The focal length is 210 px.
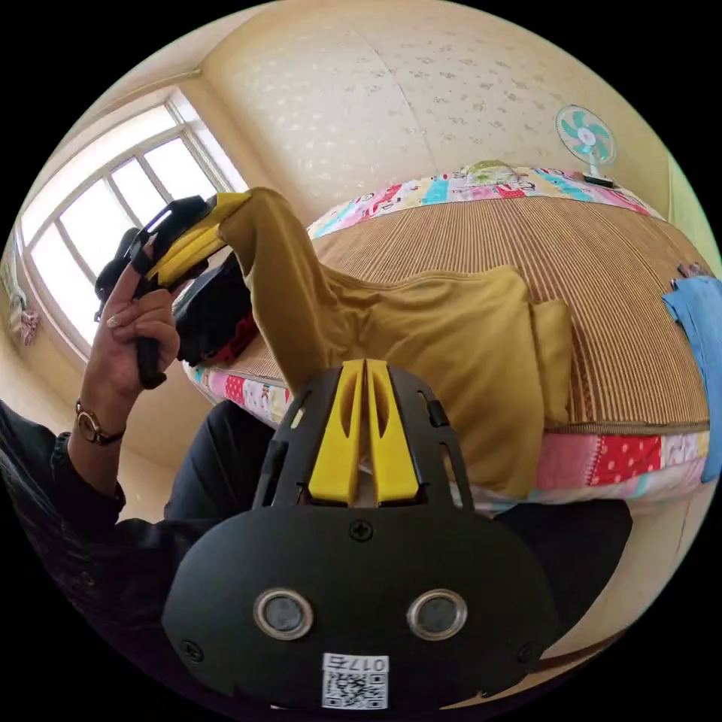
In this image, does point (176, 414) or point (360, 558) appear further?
point (176, 414)

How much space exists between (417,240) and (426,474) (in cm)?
59.6

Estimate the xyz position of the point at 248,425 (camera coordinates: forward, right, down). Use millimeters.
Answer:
(432, -254, 126)

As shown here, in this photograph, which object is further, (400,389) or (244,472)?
(244,472)

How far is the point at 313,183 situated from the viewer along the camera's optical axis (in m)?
1.315

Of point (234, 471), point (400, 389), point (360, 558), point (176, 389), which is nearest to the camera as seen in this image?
point (360, 558)

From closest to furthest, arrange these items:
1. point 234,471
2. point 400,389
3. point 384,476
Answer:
point 384,476 < point 400,389 < point 234,471

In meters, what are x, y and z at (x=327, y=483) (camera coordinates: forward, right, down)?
(0.062, -0.010, 0.037)

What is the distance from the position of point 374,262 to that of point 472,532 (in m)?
0.568

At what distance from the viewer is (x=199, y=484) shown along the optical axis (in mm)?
302

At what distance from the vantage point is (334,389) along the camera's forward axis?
97mm

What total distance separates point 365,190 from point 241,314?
1.484 meters

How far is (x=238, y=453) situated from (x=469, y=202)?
3.418 feet

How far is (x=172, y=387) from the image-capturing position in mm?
1103

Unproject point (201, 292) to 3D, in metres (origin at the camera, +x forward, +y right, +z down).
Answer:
(0.446, -0.423, -0.208)

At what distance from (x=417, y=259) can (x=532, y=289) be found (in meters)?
0.263

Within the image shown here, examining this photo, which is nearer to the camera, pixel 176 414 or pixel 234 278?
pixel 234 278

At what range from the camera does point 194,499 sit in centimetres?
27.9

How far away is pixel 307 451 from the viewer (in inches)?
2.77

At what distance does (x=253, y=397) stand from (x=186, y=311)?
32.1 centimetres

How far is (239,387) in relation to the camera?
442mm

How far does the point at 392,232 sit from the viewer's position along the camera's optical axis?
60.5 cm

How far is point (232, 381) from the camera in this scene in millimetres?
469
